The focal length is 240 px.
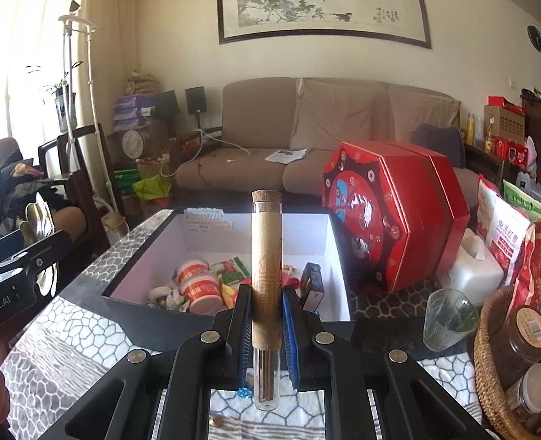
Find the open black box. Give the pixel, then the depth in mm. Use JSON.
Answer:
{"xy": [146, 313], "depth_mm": 256}

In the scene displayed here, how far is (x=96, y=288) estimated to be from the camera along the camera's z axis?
43.6 cm

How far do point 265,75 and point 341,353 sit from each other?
76.33 inches

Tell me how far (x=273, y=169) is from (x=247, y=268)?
31.00 inches

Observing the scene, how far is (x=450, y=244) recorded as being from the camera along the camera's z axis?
0.308 meters

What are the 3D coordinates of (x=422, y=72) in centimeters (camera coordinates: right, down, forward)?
(118.3, -115.0, 133.1)

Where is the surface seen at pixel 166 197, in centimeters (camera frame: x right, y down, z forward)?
(-67.2, -15.1, 146.5)

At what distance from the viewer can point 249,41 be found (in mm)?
1525

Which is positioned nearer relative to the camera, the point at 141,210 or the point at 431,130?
the point at 431,130

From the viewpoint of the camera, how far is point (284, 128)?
1.514 metres

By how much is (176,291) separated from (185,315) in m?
0.131

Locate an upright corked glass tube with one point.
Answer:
(266, 282)

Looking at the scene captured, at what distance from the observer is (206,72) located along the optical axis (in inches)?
66.20

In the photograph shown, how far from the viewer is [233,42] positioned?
154.6cm

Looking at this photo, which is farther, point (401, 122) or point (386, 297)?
point (401, 122)

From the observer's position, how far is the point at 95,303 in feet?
1.294

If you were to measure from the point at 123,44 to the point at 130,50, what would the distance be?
0.358 feet

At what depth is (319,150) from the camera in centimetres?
137.8

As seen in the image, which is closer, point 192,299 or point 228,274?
point 192,299
